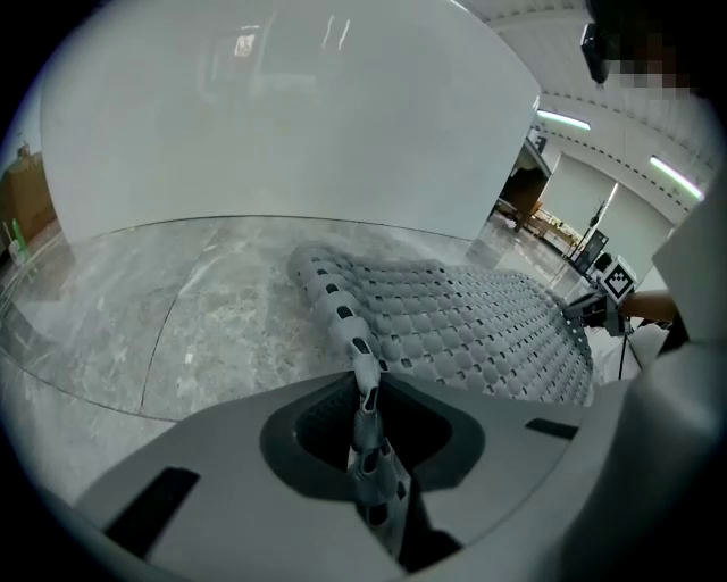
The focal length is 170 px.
Q1. Estimate the camera's range to the surface at 249,356.
A1. Around 12.6 cm.

Q2. what is distance of the surface at 426,133 to the camera
A2. Around 28.4 cm.

Q3. The surface at 245,208 — depth?
A3. Around 29.1 cm.

Q4. ok so the surface at 404,147 and the surface at 278,248, which one is further away from the camera in this shot
A4. The surface at 404,147.

Q5. Calculate the distance from the surface at 395,174 to the surface at 306,234.
A5. Around 24.0 cm.

Q6. Is the surface at 306,234 nearer than 70 cm to the camera or not?
A6. Yep.

Q7. What distance separates the surface at 395,174 from the camera?
A7. Around 33.8 cm.

Q8. Compute the norm of the vector from the surface at 404,147 to the surface at 278,248.
A8. Around 32.9 cm.

